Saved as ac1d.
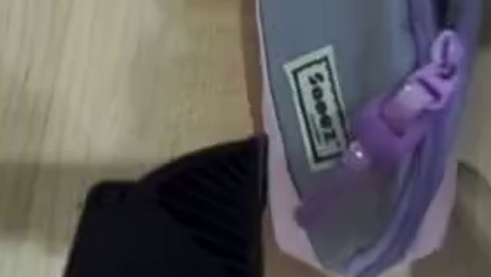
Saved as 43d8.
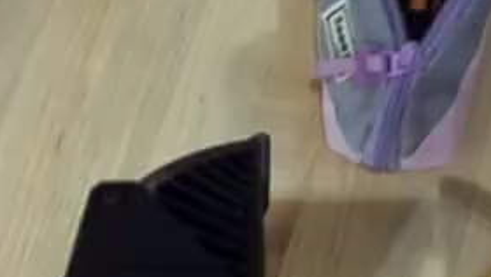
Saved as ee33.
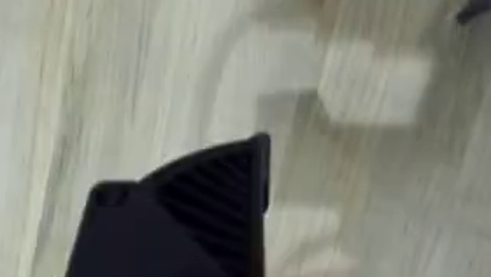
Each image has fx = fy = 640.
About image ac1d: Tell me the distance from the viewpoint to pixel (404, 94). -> 18.0 cm
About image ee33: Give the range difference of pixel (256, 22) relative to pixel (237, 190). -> 17.7 cm
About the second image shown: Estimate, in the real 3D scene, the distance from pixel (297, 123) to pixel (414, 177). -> 7.4 cm
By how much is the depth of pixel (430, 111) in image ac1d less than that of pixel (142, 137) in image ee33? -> 19.6 cm
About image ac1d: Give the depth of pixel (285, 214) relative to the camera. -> 24.3 cm
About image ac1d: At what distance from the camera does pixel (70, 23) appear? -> 26.0 cm
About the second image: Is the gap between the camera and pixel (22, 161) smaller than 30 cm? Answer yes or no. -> No
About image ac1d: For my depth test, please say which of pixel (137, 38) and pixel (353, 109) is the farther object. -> Pixel (137, 38)
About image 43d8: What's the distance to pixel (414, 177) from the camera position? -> 36.0 cm
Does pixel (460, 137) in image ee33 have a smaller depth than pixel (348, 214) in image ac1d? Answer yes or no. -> No
